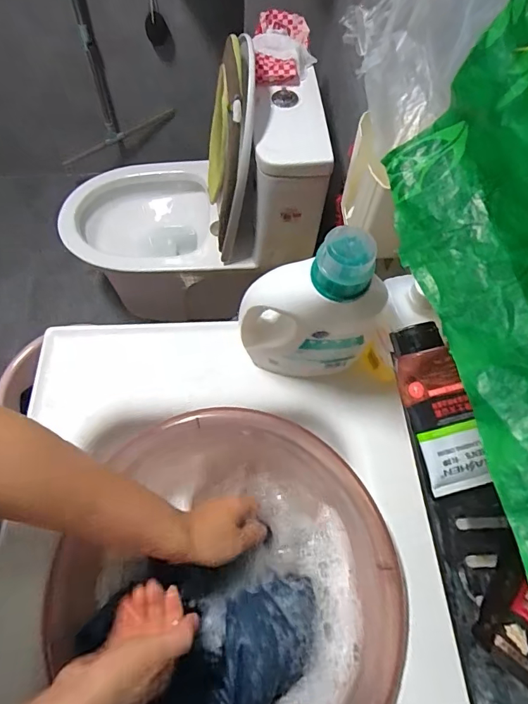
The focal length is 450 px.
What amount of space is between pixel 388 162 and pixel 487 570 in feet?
1.031

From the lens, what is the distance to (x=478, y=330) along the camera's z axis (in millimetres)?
160

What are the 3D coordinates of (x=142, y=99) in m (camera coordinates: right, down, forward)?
(-0.390, -0.808, 1.275)

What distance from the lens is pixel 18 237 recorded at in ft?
4.880

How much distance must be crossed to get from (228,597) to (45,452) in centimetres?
26.8

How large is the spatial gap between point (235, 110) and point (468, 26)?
26.25 inches

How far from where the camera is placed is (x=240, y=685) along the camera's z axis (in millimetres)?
480

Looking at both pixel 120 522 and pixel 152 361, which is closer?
pixel 120 522

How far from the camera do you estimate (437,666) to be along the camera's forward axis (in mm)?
481

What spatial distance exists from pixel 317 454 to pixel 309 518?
10.7cm

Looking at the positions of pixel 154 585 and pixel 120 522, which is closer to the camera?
pixel 120 522

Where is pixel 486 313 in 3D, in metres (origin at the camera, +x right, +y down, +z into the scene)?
(0.077, -0.015, 0.158)

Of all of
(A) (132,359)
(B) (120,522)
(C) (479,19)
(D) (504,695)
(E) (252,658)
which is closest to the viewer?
(C) (479,19)

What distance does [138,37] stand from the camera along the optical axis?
3.518 feet

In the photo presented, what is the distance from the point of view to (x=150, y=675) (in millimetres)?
410

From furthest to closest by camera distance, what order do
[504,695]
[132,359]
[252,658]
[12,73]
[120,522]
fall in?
[12,73] → [132,359] → [252,658] → [120,522] → [504,695]

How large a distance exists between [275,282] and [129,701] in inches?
13.75

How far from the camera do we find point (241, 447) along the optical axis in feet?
1.914

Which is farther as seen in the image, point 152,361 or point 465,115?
point 152,361

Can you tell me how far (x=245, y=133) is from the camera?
0.746m

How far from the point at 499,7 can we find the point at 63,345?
21.62 inches

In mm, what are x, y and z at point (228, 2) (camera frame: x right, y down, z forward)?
(-87, -864, 942)

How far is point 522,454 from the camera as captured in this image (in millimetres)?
144
